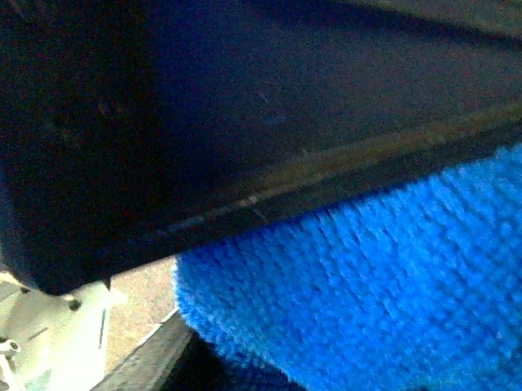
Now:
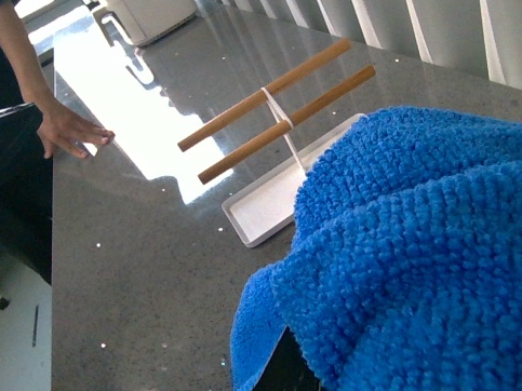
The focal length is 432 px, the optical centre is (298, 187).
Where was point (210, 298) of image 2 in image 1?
hidden
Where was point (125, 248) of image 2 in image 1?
hidden
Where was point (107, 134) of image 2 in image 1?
hidden
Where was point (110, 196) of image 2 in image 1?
hidden
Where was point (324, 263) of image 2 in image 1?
moved
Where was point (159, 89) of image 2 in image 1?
hidden
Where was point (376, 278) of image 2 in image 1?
moved
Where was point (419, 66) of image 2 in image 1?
hidden
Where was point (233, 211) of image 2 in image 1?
hidden
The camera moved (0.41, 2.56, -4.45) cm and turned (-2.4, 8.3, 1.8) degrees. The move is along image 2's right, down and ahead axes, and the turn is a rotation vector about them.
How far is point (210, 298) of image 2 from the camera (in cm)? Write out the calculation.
Match in image 1: hidden, so can't triangulate
Estimated depth: about 49.7 cm
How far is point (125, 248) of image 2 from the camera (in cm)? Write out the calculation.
Match in image 1: hidden, so can't triangulate
Estimated depth: about 64.0 cm
